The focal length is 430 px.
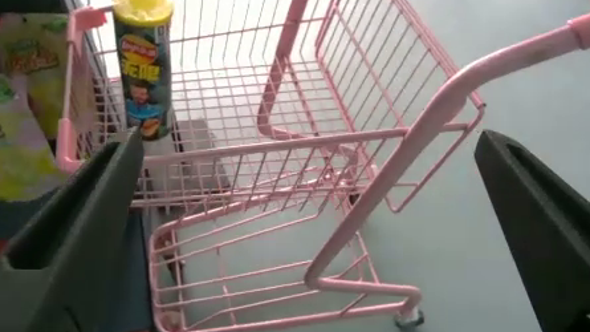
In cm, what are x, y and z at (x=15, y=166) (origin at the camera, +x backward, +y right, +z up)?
(-61.1, -40.6, -0.1)

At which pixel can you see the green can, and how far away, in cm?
(143, 59), 51.2 cm

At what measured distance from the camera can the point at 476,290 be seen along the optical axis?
47.64 inches

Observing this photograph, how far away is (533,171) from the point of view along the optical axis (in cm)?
10.1

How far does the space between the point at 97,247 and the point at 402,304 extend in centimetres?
100.2

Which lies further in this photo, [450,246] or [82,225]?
[450,246]

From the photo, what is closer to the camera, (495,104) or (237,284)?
(237,284)

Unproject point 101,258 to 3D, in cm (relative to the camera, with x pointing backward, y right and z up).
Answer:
(-8.8, -4.0, -1.9)

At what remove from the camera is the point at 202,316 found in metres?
1.045

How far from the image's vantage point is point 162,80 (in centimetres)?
54.7

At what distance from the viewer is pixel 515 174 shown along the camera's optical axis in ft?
0.329

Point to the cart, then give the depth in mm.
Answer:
[475,72], 408 mm

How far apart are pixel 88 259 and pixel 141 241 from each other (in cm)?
103.1

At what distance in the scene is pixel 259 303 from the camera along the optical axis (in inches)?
42.48

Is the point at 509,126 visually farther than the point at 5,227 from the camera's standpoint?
Yes

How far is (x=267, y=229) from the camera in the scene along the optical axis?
1198 millimetres

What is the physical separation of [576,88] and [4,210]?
189.5 cm

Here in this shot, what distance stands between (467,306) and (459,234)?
8.17 inches

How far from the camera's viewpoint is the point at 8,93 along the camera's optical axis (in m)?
0.548
